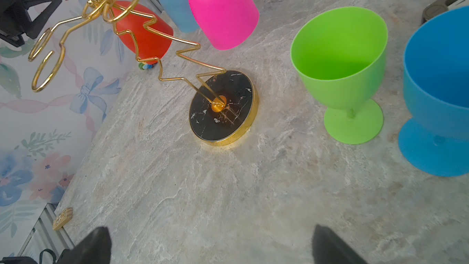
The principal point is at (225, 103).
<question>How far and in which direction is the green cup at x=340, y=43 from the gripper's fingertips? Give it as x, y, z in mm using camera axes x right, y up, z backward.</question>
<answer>(145, 117, -163)</answer>
